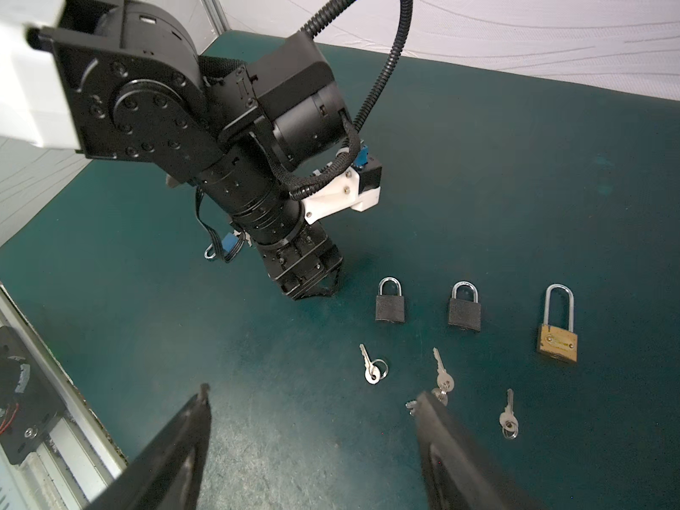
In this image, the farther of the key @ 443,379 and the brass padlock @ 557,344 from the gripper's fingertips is the brass padlock.
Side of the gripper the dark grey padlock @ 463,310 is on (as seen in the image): right
